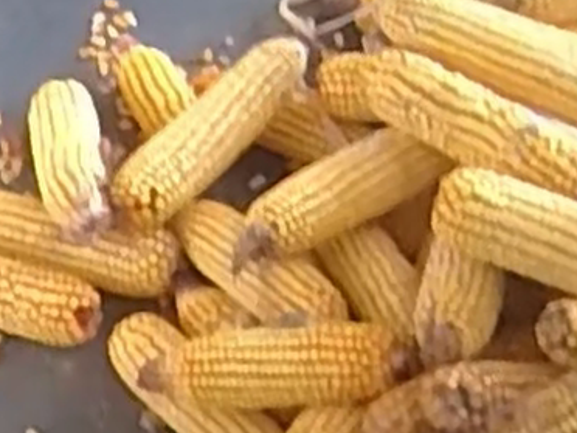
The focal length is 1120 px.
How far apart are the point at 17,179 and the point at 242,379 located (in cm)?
26.1

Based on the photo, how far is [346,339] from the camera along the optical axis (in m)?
0.66

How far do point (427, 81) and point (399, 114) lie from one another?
2.9 centimetres

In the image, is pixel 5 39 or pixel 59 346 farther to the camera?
pixel 5 39

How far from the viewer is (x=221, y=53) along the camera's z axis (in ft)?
2.87

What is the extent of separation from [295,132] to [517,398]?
0.892 ft

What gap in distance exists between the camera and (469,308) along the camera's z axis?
0.65m

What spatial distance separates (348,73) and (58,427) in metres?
0.30

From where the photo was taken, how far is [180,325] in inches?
29.01

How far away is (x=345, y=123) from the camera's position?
0.79 meters

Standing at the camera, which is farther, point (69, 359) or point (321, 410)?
point (69, 359)

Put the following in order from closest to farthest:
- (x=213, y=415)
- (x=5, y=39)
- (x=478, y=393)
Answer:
(x=478, y=393)
(x=213, y=415)
(x=5, y=39)

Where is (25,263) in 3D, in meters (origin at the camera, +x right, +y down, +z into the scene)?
(-0.174, 0.031, 0.733)

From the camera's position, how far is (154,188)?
2.353 ft

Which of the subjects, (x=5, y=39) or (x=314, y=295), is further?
(x=5, y=39)

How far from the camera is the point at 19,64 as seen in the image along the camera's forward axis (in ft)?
2.85

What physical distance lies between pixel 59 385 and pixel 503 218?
30.8cm

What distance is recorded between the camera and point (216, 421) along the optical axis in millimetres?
691

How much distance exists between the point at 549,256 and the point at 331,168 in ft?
0.49

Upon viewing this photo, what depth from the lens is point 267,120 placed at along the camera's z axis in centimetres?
77.5

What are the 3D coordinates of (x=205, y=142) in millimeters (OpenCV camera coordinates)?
(-54, -49, 729)

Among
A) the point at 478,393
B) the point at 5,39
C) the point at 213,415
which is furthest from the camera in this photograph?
the point at 5,39

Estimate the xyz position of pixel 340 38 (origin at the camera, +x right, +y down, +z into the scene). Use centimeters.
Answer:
(4.1, -13.9, 87.1)
